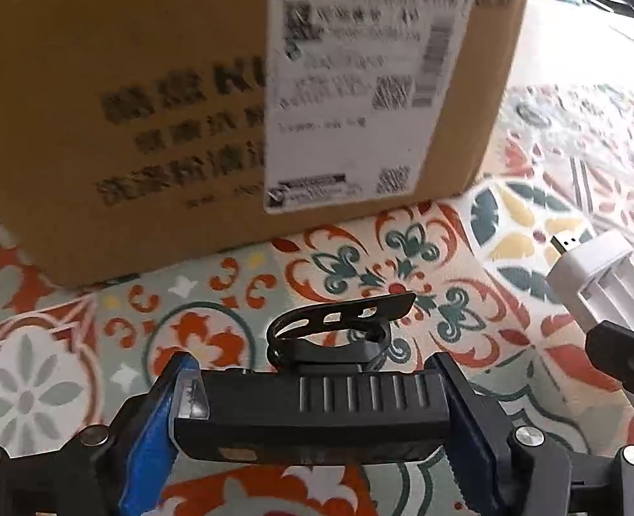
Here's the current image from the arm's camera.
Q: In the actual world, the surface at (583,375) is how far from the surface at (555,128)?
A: Just about 20.5 centimeters.
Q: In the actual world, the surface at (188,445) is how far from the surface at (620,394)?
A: Just about 18.2 centimeters.
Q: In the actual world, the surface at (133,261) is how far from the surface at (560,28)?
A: Just about 62.4 centimeters.
